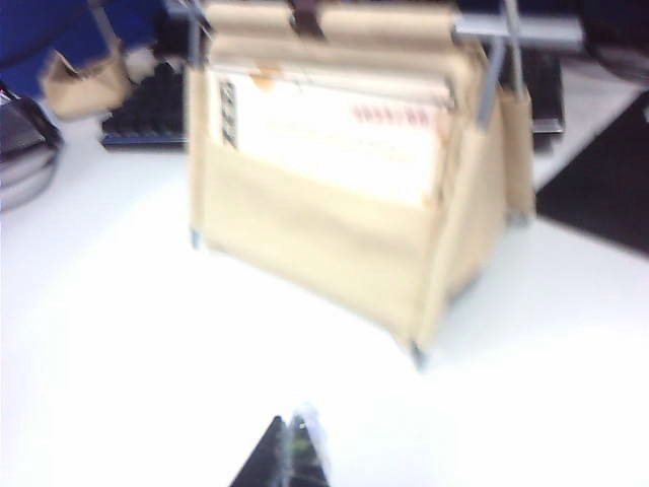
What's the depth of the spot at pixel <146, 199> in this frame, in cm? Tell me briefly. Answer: The depth of the spot at pixel <146, 199> is 39.9 centimeters.
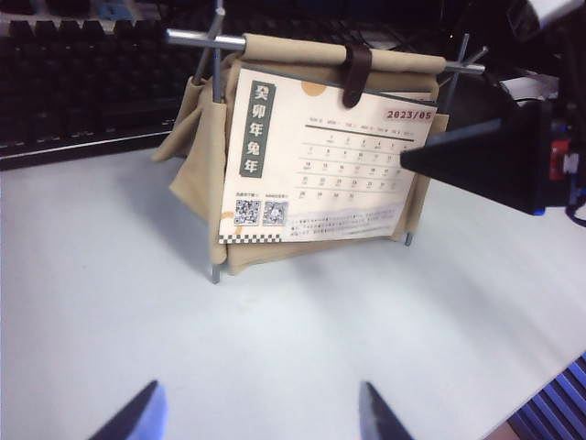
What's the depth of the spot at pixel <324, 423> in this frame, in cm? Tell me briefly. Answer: The depth of the spot at pixel <324, 423> is 25.7 centimeters.
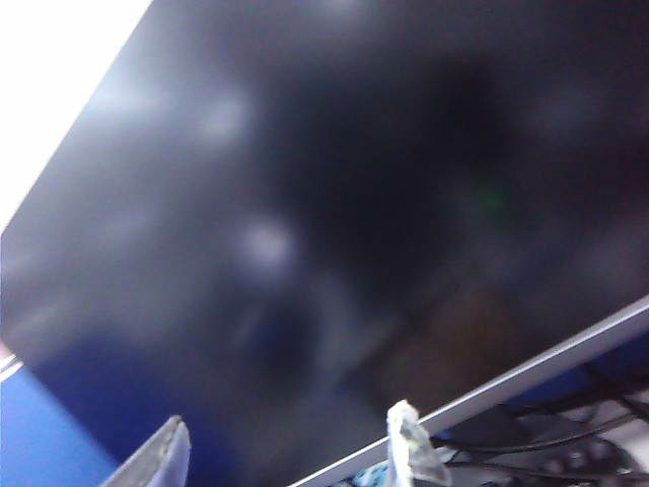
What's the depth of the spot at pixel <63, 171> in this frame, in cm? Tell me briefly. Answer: The depth of the spot at pixel <63, 171> is 35.6 centimeters.
